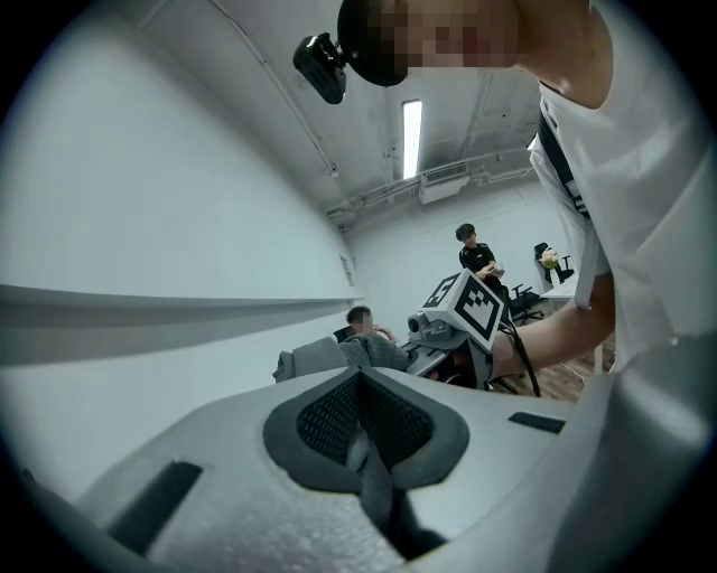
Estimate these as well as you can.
The actual distance between the point at x=389, y=323 and the point at x=242, y=155 is close to 3.38m.
From where the picture was taken, the point at x=242, y=155 is about 0.98m away.
Looking through the camera, the point at x=376, y=213 is about 3.61m away.
From where the picture was taken, the point at x=492, y=176 is about 2.61m away.
